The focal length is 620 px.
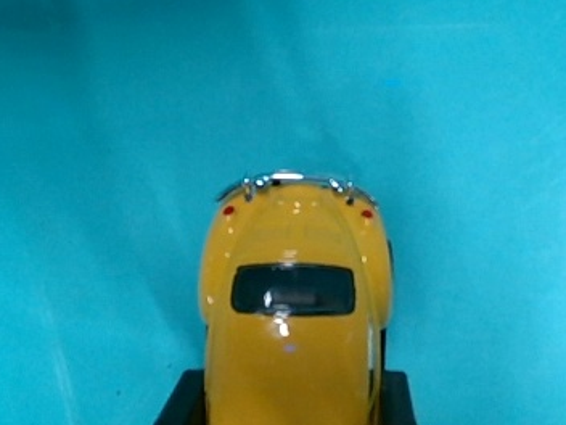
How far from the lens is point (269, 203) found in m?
0.15

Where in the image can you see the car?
(293, 358)

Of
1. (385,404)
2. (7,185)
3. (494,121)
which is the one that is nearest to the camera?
(385,404)

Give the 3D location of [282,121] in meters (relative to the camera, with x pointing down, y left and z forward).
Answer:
(-0.025, 0.000, 0.172)

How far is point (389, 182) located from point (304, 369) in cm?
5.8

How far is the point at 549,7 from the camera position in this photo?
150mm

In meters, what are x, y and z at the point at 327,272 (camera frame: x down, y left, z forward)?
(0.013, -0.010, 0.140)

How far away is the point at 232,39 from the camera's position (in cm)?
16.9

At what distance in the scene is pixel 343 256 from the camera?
14.1 centimetres

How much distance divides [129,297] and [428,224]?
0.09 m

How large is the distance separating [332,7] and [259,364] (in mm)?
92

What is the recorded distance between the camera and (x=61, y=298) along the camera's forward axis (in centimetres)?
19.9

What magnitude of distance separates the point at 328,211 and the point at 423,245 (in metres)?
0.04

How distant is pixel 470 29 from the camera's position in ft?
0.51

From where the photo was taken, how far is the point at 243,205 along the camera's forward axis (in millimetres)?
154

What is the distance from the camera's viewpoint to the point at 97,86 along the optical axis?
18.0 cm

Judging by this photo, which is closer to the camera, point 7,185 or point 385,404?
point 385,404

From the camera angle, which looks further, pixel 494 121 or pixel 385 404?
pixel 494 121
